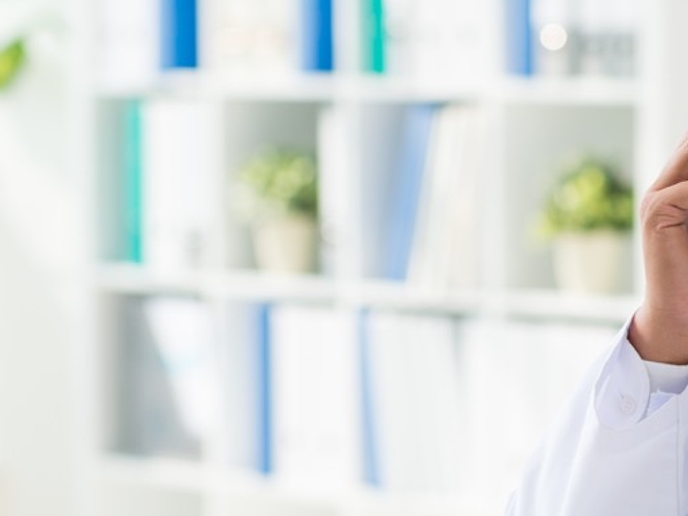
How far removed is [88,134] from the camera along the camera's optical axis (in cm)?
440

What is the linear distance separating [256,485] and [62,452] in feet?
3.31

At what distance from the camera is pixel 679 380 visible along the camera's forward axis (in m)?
1.77

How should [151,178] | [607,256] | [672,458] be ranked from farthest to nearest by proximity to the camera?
[151,178] → [607,256] → [672,458]

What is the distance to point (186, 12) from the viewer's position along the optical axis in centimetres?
430

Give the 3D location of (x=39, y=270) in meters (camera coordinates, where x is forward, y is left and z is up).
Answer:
(5.07, 0.74, -0.03)

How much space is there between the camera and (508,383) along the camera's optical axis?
150 inches

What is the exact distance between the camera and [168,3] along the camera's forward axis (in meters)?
4.29

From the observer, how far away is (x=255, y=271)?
4.28 meters

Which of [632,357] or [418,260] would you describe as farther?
[418,260]

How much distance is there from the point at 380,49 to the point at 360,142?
183 millimetres

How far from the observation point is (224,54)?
4211 millimetres

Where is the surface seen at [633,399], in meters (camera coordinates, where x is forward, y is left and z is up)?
(1.76, -0.25, -0.12)

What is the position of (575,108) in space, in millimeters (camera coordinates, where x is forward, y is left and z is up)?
(3853, -437, 283)

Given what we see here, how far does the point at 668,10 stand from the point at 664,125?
197 millimetres

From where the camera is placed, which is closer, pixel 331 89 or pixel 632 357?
pixel 632 357

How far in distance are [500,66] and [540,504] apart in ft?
6.50

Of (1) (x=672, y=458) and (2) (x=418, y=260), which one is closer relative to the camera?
(1) (x=672, y=458)

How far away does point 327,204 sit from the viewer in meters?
4.07

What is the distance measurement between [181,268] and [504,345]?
2.73 ft

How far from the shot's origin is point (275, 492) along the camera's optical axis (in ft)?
13.6

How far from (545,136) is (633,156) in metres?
0.17

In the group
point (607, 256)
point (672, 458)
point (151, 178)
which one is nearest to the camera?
point (672, 458)
